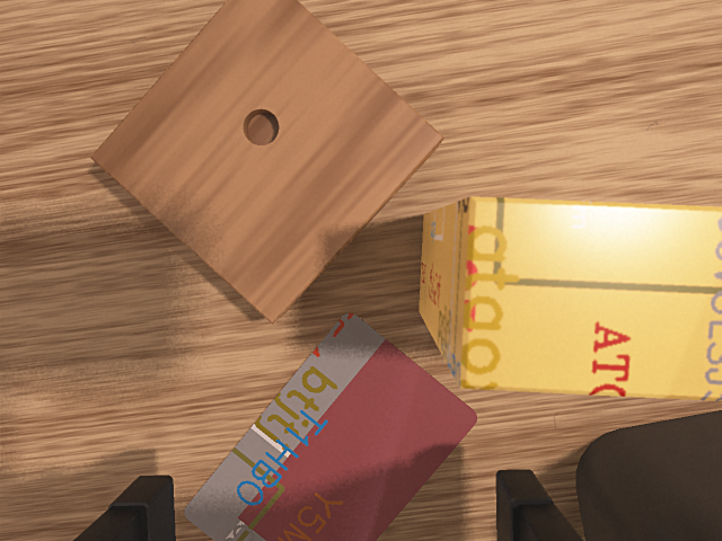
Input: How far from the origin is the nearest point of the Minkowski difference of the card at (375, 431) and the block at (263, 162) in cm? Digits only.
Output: 1.4
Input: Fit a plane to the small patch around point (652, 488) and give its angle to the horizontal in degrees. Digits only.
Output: 90
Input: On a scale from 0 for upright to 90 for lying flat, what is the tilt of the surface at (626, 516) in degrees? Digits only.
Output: 0
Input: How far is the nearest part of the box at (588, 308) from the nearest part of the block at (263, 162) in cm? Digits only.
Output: 1.1
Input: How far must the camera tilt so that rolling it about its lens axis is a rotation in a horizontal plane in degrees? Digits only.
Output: 4
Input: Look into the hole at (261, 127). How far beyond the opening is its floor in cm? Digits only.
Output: 0.6
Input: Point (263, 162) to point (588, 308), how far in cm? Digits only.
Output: 9.8
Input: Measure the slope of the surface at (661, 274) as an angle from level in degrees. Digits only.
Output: 0
